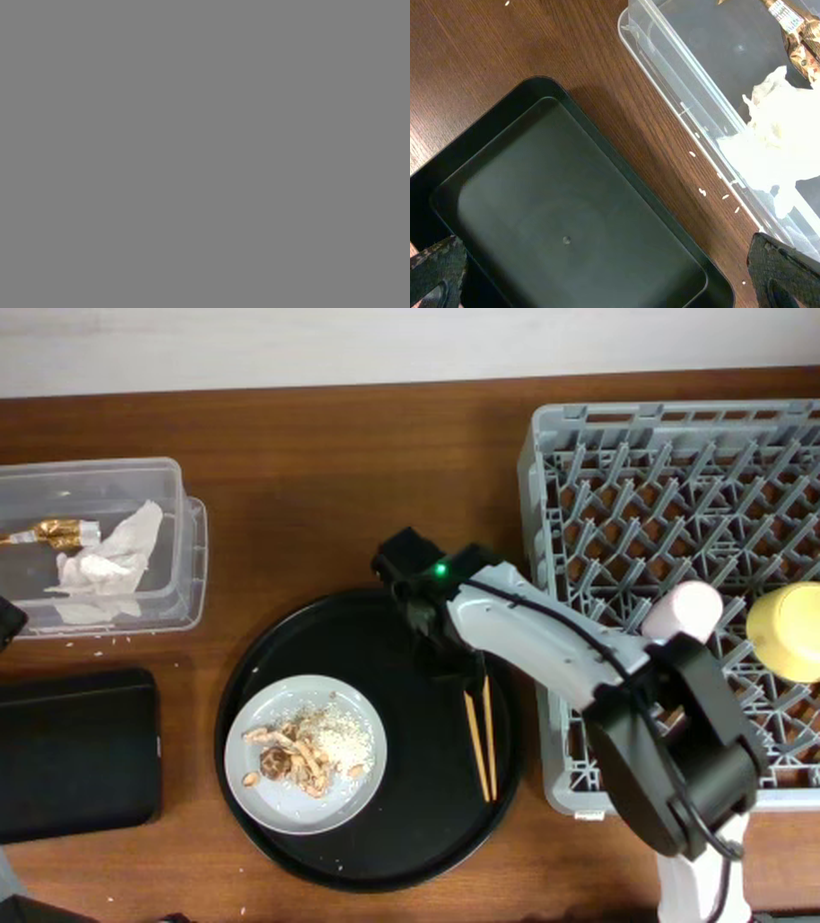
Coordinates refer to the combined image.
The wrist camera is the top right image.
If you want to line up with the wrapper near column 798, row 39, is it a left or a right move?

right

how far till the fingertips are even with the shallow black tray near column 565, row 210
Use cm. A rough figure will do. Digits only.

16

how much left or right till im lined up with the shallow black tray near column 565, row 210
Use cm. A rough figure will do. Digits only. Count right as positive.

-4

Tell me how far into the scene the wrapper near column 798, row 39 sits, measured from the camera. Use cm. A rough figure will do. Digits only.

27

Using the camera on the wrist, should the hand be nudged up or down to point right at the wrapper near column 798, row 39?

up

